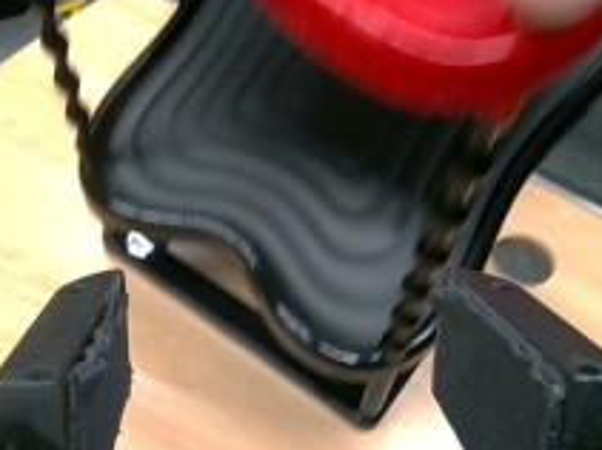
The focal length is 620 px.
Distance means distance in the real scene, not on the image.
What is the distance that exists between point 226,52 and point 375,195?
156mm

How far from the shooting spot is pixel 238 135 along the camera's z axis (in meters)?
0.433

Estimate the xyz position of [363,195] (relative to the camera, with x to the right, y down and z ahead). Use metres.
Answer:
(0.038, -0.018, 0.402)

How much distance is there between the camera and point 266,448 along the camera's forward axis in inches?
16.71

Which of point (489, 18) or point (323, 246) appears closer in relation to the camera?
point (489, 18)

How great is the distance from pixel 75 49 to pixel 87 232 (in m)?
0.249

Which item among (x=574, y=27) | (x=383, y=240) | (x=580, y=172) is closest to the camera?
(x=574, y=27)

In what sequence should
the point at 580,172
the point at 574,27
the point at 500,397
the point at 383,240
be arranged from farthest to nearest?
1. the point at 580,172
2. the point at 383,240
3. the point at 574,27
4. the point at 500,397

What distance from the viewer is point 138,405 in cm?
43.8

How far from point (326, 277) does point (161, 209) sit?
0.119 meters

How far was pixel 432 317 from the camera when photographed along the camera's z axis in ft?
1.167

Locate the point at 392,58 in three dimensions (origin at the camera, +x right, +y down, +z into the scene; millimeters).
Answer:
(27, -50, 194)

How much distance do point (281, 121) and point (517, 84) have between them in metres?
0.253

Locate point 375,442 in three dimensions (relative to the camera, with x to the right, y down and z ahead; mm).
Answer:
(51, 153, 431)

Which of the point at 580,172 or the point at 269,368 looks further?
the point at 580,172

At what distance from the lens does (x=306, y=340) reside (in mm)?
357

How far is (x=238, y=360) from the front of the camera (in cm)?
46.3

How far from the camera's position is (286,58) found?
0.448 meters

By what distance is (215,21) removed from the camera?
0.462 meters

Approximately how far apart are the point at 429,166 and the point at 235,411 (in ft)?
0.709

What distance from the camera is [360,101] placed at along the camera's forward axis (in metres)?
0.428

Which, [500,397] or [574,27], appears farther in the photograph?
[574,27]

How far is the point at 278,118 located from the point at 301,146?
29 millimetres
